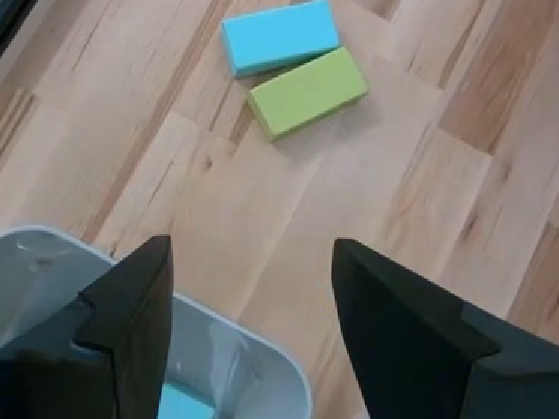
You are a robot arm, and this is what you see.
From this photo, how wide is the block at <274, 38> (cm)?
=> 3.3 centimetres.
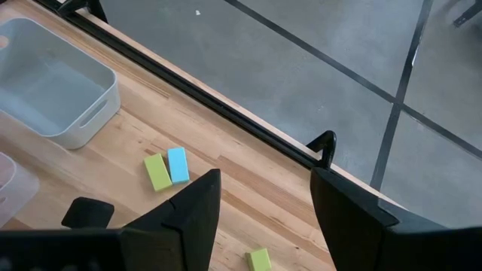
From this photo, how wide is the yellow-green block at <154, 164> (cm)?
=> 2.9 centimetres.
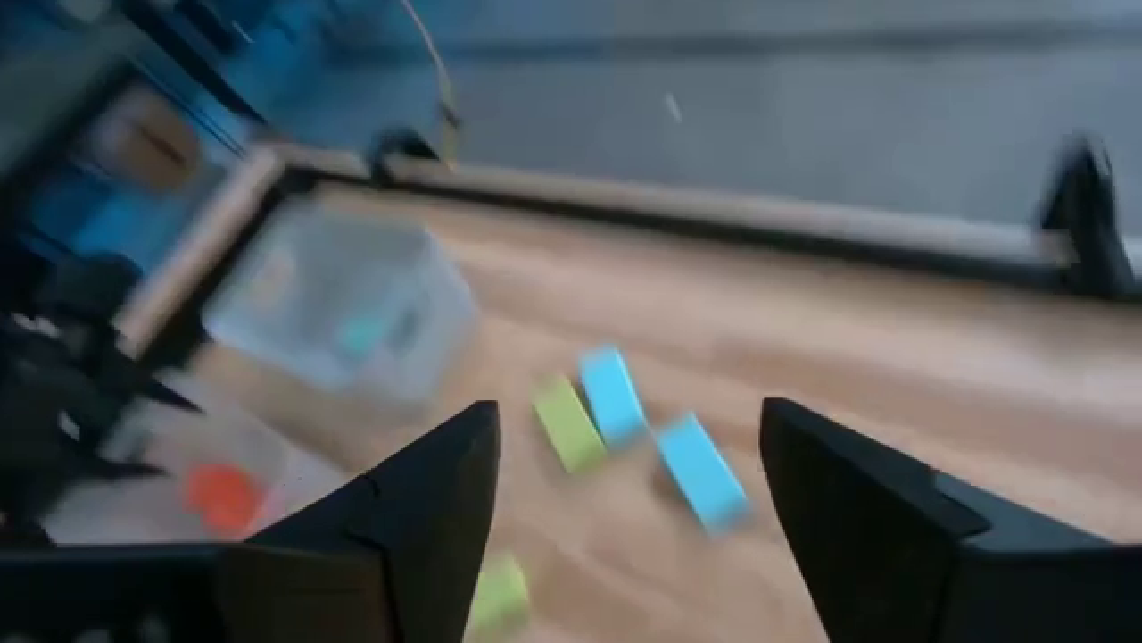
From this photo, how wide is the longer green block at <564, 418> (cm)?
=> 3.0 centimetres.
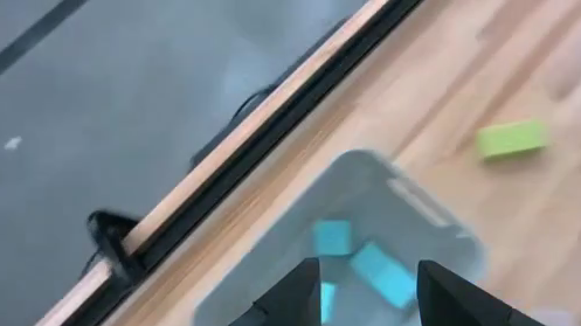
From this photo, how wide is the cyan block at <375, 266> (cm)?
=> 3.2 centimetres.
